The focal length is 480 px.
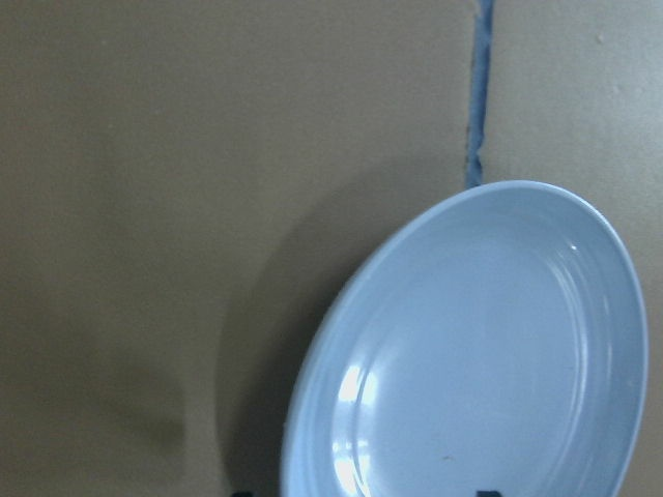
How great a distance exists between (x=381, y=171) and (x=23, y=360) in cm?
14.3

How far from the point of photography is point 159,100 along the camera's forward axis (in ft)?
0.51

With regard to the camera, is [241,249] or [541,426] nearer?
[241,249]

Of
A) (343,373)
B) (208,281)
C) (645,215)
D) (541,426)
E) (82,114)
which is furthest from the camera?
(645,215)

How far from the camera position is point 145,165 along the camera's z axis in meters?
0.16

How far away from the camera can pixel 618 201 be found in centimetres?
28.3

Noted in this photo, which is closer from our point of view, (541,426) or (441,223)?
(441,223)

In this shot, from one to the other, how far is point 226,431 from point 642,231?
0.27m

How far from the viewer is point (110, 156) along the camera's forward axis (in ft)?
0.49

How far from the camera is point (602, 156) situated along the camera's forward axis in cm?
27.1

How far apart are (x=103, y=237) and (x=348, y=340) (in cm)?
9.6

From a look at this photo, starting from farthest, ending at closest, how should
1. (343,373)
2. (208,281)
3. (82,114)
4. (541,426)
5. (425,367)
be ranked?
(541,426) > (425,367) > (343,373) > (208,281) > (82,114)

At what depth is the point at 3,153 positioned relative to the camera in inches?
5.41

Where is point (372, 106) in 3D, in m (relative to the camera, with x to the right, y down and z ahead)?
(0.016, -0.059, 0.196)

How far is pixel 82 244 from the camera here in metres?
0.15

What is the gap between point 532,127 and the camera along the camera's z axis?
24.2 centimetres

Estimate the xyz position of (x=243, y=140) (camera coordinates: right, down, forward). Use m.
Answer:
(-0.031, -0.039, 0.171)

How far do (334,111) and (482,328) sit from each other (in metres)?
0.12

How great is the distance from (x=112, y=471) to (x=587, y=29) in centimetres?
29.9

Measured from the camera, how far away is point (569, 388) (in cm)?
25.9

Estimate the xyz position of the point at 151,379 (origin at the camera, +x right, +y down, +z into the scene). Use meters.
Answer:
(-0.061, 0.043, 0.163)

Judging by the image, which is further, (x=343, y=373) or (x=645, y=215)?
(x=645, y=215)

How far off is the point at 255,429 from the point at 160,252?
7.7 cm
